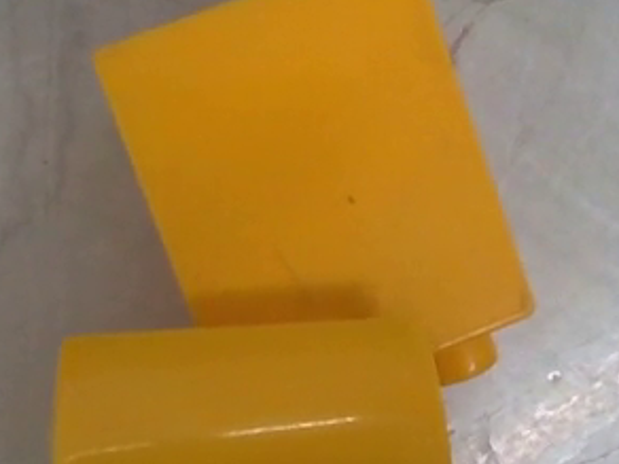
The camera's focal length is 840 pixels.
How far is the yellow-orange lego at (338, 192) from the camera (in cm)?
7.9
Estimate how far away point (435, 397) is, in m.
0.07
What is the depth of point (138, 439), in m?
0.07
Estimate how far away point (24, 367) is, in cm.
10.8
